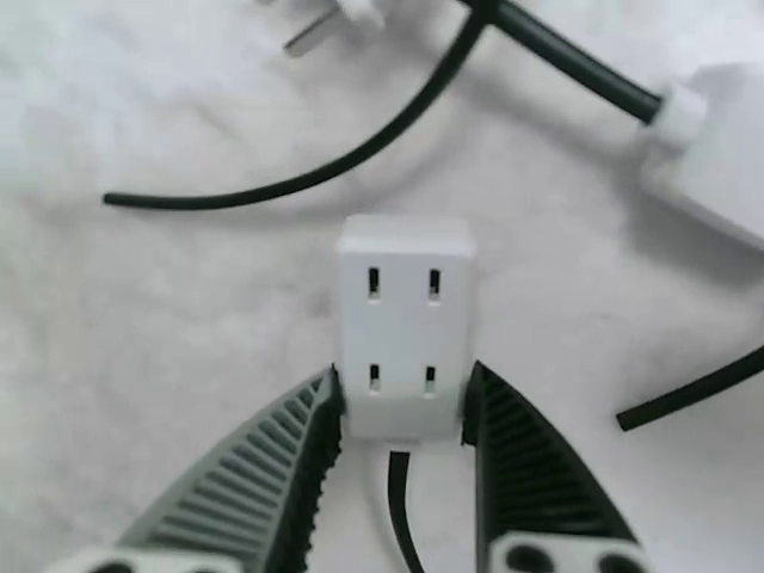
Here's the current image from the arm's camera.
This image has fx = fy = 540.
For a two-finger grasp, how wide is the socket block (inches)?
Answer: approx. 1.0 in
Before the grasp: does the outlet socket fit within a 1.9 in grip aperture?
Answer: yes
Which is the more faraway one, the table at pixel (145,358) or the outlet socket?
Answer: the table
